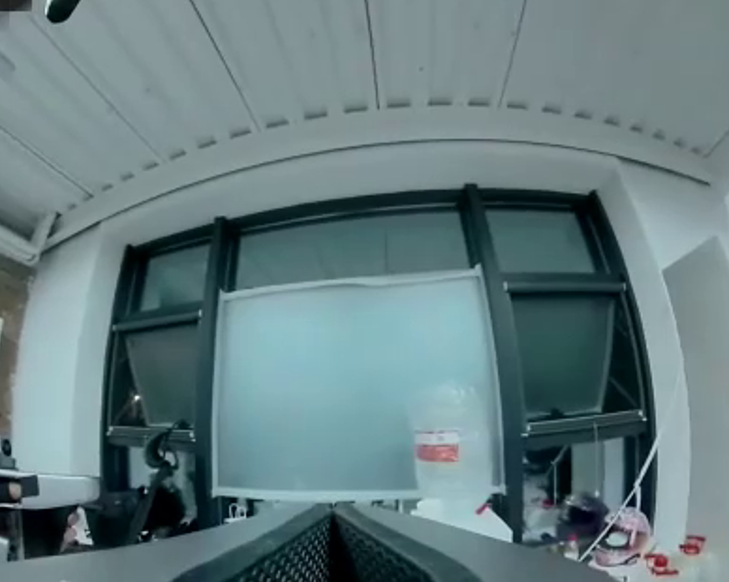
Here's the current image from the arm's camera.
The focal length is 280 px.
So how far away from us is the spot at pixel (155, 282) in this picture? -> 1.99 m
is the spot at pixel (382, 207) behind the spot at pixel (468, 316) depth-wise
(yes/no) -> Yes
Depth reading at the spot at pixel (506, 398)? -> 1.30 m
